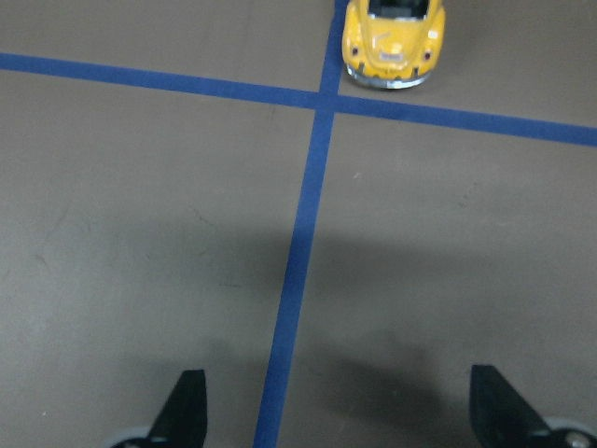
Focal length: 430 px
Operator: Give the depth of the spot at pixel <130, 171> relative to the camera.
Robot: About 22 cm.
Operator: How far away does the spot at pixel <429, 309> sit from the point where this was shot?
Robot: About 20 cm.
Operator: Find the distance between the spot at pixel <383, 34> and the camera.
Robot: About 20 cm.
Operator: What distance is the spot at pixel <116, 262> from the camera at?
Robot: About 21 cm.
Operator: Give me the depth of the spot at pixel <304, 385>.
Robot: About 19 cm.
Operator: camera to the spot at pixel <60, 225> distance pls
Robot: About 22 cm.
